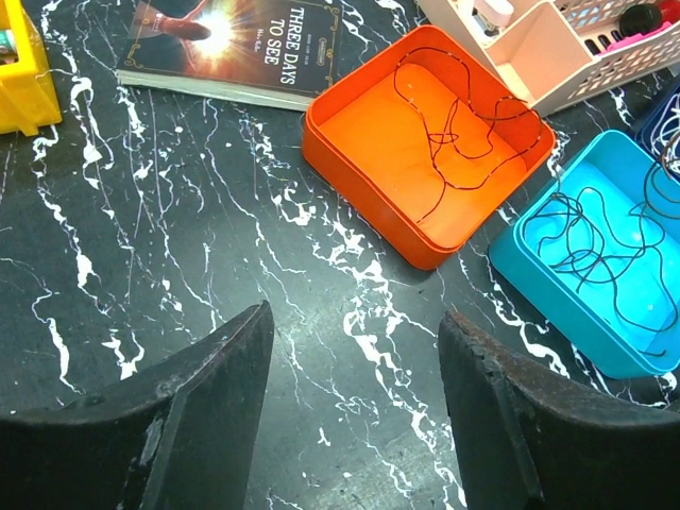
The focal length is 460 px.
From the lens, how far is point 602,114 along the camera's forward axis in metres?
0.533

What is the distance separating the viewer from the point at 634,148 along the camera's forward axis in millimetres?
451

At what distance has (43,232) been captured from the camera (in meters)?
0.397

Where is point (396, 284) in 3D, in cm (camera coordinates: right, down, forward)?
(5.3, 2.7, 42.7)

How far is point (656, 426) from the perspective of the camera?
41 mm

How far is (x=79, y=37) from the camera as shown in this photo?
1.522 feet

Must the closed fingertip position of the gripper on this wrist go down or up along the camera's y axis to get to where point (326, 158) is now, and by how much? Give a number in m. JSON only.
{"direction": "up", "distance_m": 0.106}

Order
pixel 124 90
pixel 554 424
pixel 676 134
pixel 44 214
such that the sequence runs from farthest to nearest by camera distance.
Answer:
pixel 676 134
pixel 124 90
pixel 44 214
pixel 554 424

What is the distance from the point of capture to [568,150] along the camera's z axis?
0.508 metres

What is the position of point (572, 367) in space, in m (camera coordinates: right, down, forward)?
(0.221, 0.107, 0.425)

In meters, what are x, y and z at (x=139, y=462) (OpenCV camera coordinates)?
(-0.027, 0.028, 0.063)

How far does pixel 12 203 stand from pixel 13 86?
97mm

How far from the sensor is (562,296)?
396 millimetres

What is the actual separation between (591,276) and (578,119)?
0.195 metres

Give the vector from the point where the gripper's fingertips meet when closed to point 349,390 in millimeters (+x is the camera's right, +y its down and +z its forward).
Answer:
(4, 96, 241)

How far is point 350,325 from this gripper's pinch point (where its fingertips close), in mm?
263

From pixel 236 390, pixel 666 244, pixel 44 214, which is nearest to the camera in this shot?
pixel 236 390

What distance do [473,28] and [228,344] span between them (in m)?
0.506

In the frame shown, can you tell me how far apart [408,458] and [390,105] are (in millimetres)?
345

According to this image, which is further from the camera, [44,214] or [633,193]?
[633,193]

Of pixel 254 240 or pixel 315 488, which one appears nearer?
pixel 315 488

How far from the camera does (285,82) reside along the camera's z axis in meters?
0.462

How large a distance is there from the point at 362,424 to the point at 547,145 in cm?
31.7

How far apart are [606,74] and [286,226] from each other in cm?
39.3

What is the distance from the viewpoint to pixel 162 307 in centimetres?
39.0

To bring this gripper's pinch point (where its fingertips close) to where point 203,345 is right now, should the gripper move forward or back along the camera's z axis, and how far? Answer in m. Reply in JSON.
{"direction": "back", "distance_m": 0.041}
